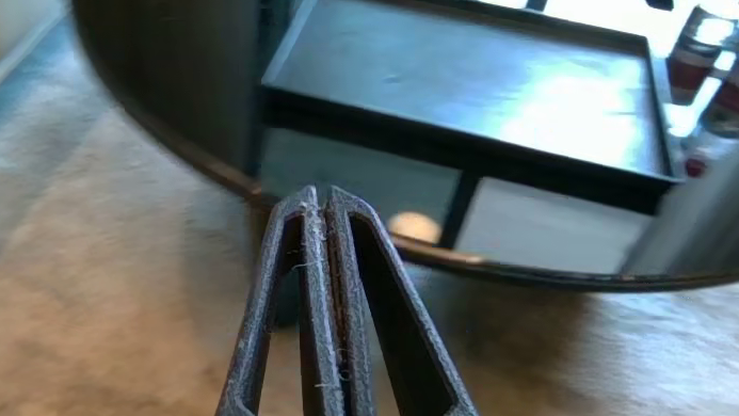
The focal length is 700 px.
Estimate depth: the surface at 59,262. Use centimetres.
98.5 cm

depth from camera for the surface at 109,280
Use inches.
38.4 in

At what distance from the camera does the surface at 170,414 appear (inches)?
33.2 in

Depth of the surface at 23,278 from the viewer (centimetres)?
95.2 cm

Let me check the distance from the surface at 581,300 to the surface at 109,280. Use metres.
0.710 m

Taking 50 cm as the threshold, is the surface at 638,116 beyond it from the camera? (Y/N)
Y

